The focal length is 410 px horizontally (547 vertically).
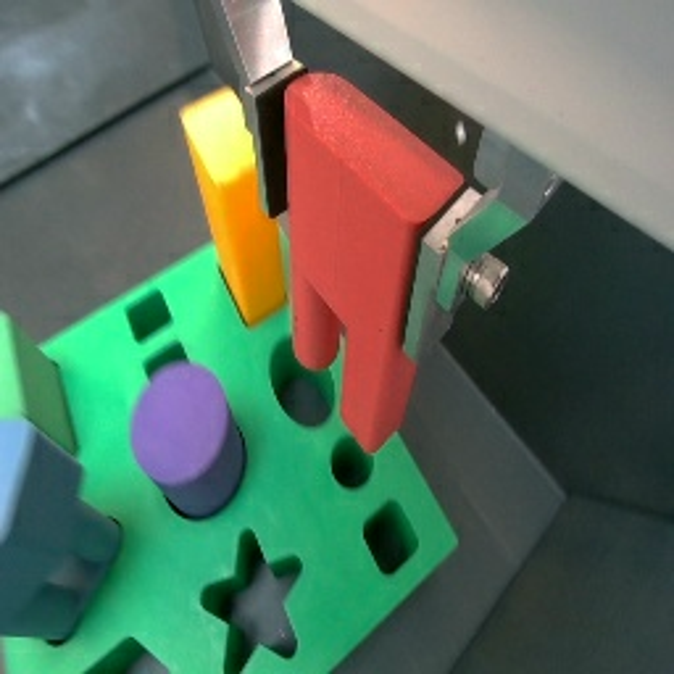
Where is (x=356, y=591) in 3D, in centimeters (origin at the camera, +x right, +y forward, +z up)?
(1.5, 22.6, -10.6)

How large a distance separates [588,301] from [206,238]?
0.309 meters

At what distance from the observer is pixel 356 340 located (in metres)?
0.146

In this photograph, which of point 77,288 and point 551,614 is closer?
point 551,614

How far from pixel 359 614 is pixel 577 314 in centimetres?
18.8

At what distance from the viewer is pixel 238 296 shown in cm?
27.7

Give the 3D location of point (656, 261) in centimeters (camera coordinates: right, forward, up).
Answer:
(16.9, 21.0, 2.9)

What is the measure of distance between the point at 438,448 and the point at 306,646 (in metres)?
0.145

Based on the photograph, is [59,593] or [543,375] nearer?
[59,593]

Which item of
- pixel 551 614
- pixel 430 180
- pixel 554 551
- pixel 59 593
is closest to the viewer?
pixel 430 180

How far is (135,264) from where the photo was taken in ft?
1.219

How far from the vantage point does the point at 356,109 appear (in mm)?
127

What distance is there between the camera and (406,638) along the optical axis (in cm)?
26.1

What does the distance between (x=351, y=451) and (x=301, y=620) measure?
8.7 centimetres

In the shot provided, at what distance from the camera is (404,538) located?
10.19 inches

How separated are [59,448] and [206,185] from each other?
0.402ft

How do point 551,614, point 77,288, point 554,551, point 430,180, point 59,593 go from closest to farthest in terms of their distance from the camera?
point 430,180 < point 59,593 < point 551,614 < point 554,551 < point 77,288

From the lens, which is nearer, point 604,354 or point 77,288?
point 604,354

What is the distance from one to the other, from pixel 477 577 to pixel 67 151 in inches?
19.15

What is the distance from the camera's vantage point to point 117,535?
0.231 m

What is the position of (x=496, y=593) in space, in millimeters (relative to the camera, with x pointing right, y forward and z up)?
(111, 271, -128)

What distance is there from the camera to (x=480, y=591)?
27.2cm

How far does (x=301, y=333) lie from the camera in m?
0.184
